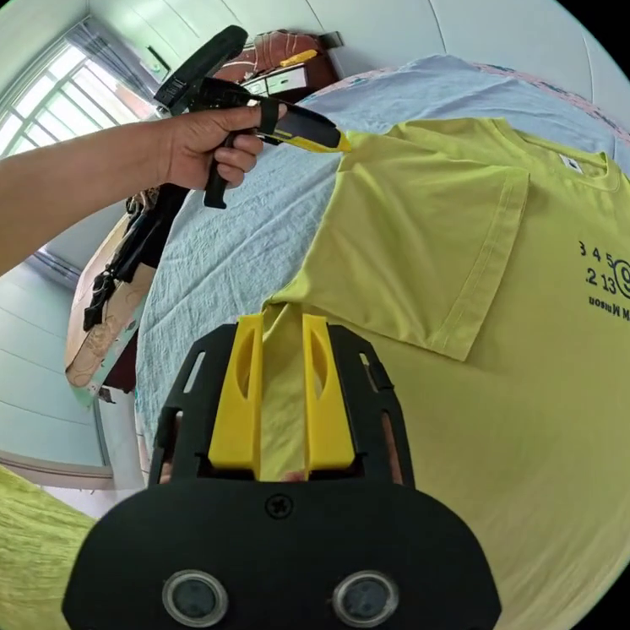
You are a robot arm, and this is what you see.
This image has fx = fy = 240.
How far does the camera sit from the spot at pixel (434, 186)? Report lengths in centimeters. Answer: About 21.8 centimeters.
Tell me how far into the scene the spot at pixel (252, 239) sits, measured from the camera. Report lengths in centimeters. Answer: About 29.1 centimeters.
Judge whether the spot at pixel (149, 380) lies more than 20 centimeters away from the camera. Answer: Yes.
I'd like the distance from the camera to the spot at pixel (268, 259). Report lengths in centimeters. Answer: About 26.4 centimeters.
